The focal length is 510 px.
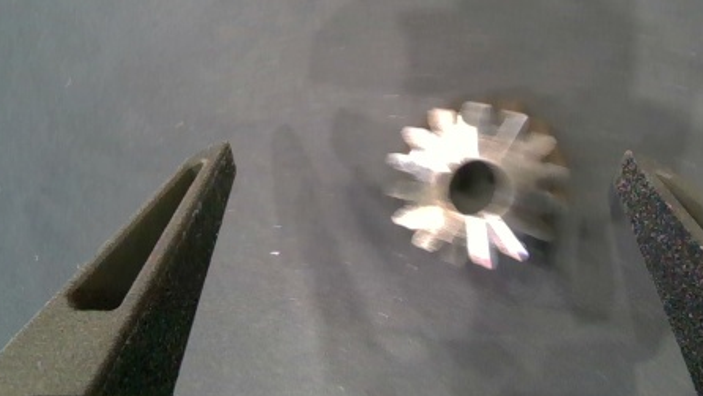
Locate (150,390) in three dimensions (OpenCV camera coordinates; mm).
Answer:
(-32, 31, 84)

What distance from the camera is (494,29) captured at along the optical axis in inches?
5.34

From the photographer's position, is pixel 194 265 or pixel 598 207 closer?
pixel 194 265

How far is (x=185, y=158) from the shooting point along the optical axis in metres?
0.174

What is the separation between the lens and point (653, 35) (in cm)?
12.6

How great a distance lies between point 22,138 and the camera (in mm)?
189

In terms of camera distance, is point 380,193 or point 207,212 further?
point 380,193

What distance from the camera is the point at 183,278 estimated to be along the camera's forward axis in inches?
3.75

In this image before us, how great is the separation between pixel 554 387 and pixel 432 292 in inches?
1.99

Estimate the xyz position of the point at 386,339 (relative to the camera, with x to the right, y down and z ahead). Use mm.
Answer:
(12, 48, 175)

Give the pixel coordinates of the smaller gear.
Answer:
(478,185)

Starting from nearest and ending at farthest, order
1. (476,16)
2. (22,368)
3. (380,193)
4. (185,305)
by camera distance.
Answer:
(22,368) < (185,305) < (476,16) < (380,193)

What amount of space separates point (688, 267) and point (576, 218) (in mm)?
54

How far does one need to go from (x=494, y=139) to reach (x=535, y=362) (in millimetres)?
77

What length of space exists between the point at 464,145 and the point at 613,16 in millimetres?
51

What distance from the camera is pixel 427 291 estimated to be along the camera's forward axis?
0.543 feet

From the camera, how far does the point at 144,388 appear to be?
0.081 m

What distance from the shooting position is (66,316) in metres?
0.077
